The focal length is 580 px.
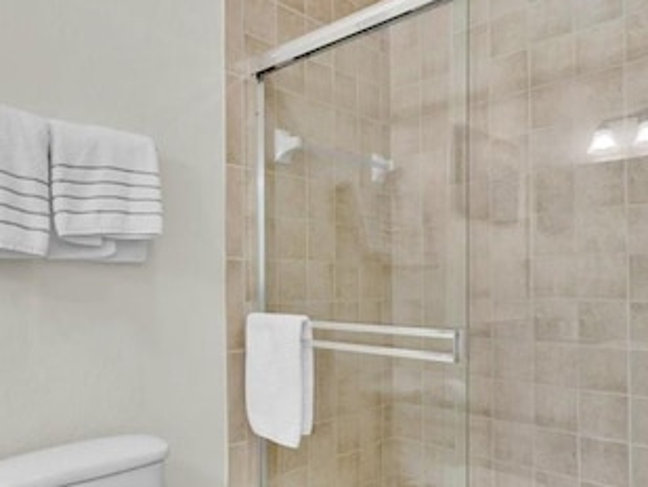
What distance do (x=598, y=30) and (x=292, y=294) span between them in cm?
120

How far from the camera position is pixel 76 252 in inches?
53.9

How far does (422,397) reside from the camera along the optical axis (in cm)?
160

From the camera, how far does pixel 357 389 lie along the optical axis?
172cm

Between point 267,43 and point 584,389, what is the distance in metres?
1.49

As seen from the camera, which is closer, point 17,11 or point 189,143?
point 17,11

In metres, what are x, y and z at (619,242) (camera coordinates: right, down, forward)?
(0.89, 0.00, 1.78)

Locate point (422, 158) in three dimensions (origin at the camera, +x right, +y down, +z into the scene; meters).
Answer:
(0.28, -0.23, 1.68)

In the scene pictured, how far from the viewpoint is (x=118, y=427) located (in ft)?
4.76

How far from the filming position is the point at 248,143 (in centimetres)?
184

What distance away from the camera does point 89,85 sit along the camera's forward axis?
148cm

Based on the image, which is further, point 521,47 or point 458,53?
point 521,47

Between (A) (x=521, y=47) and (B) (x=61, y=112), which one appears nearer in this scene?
(B) (x=61, y=112)

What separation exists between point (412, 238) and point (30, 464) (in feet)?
3.56

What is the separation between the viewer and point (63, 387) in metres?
1.37

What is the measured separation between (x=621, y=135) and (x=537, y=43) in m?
0.38

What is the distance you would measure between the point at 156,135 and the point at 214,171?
20 centimetres

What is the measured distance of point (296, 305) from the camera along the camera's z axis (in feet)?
5.76

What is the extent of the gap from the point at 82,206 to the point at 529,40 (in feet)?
4.52

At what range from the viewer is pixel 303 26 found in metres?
2.06

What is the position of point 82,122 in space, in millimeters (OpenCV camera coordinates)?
(-592, -289, 1459)
